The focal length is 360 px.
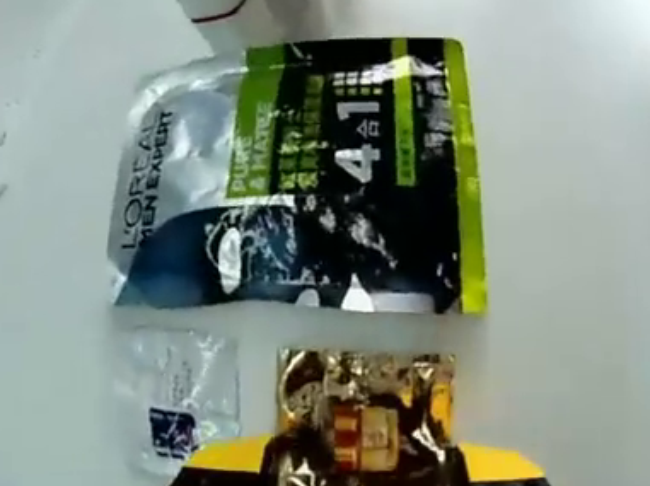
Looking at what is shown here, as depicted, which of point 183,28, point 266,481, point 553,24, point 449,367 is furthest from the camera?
point 183,28

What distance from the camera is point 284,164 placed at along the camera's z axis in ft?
0.431

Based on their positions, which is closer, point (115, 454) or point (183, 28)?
point (115, 454)

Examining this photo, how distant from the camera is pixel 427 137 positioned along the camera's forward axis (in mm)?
126

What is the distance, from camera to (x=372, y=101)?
0.131 meters

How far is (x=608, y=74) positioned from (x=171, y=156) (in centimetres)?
21.1

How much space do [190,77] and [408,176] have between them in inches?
4.40

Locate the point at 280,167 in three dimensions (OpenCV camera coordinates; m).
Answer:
(-0.017, -0.028, 0.131)

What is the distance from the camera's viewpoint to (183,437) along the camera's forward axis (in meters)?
0.123

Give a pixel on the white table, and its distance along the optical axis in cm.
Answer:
(628,304), 10.7 cm

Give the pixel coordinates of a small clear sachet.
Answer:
[176,398]

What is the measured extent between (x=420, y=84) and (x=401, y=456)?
0.139 m

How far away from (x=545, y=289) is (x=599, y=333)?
0.032 m

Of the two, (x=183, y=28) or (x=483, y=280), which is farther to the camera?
(x=183, y=28)

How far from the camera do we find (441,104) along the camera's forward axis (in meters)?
0.128

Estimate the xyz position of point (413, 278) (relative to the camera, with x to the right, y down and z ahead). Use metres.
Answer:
(0.029, 0.012, 0.118)

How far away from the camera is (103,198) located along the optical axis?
5.85 inches

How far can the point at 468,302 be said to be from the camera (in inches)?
4.48

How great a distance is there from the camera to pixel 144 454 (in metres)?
0.124

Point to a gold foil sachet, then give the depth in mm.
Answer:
[365, 433], 111 mm
